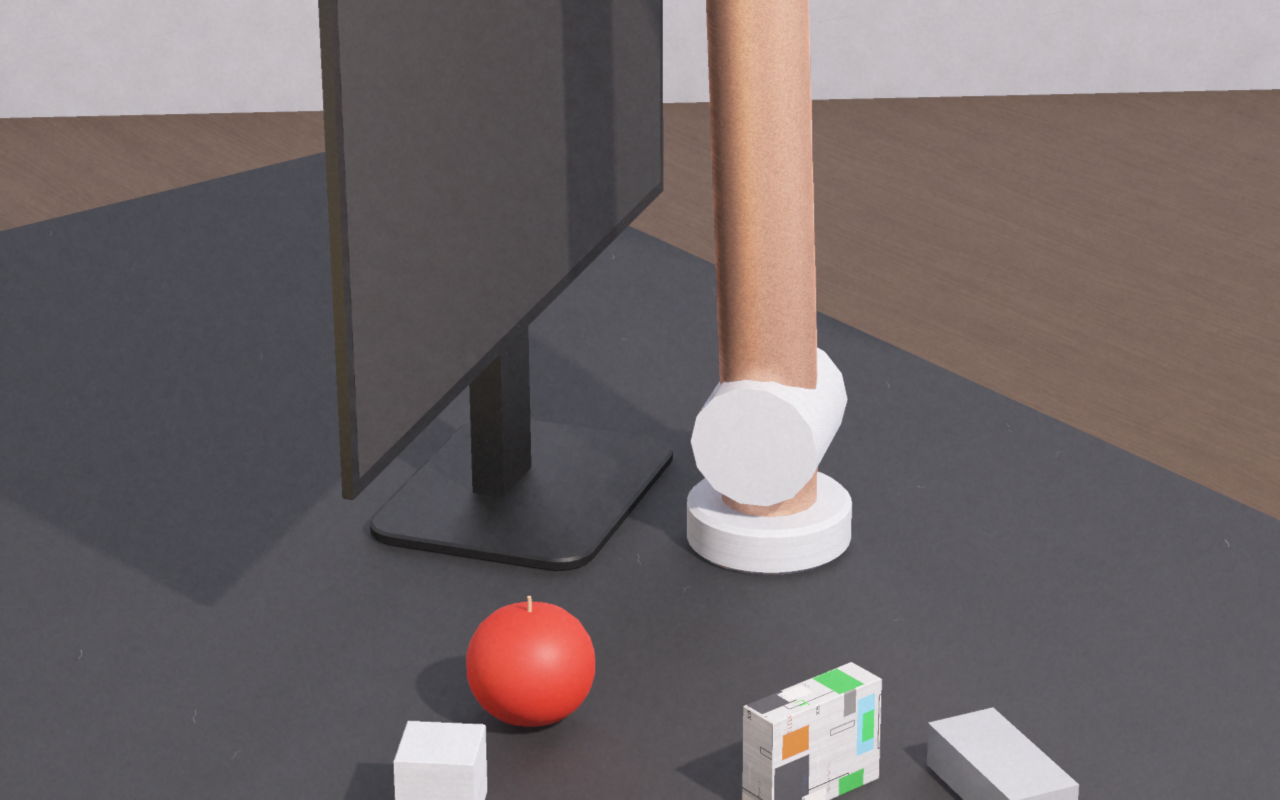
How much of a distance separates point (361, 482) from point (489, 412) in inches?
10.65

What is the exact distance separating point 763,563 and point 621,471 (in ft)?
0.602

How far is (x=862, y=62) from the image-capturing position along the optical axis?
5093 mm

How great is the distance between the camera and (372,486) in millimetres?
2320

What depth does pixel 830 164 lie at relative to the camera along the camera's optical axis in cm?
482.4

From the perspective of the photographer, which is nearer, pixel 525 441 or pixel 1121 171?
pixel 525 441

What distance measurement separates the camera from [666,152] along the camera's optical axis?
4.879 metres

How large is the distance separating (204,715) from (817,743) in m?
0.407

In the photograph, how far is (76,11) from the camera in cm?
498.7

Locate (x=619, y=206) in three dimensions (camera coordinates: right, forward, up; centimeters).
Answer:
(-1.6, 240.9, 14.9)

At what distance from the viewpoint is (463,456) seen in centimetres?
234.4

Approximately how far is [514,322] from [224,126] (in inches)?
112.96

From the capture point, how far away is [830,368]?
2211mm

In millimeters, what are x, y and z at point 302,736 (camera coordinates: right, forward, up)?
(-214, 1982, -214)

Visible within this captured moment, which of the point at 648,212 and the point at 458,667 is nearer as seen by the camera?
the point at 458,667

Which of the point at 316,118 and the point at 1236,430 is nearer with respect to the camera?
the point at 1236,430

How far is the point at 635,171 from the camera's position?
7.986 feet
